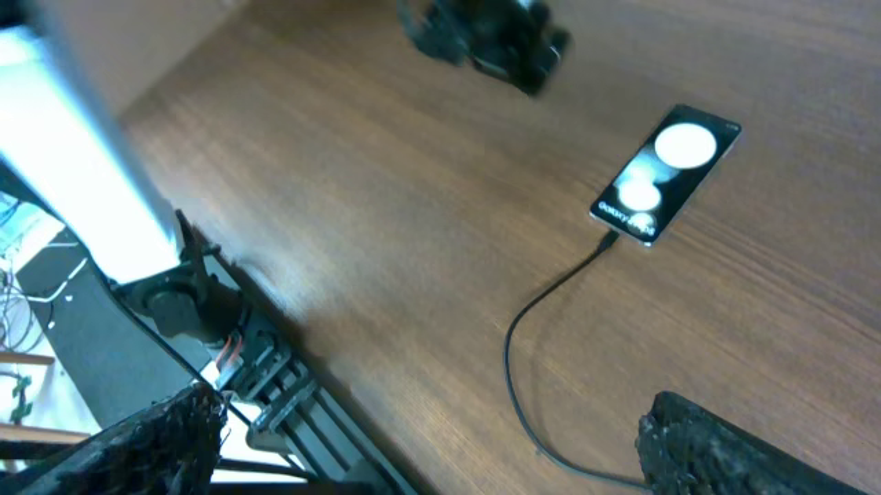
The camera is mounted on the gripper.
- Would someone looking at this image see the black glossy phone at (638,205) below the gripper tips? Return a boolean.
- false
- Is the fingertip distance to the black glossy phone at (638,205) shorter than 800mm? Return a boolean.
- true
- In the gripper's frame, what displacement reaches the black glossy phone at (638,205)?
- 198mm right, 76mm down and 350mm forward
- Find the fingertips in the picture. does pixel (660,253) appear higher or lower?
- higher
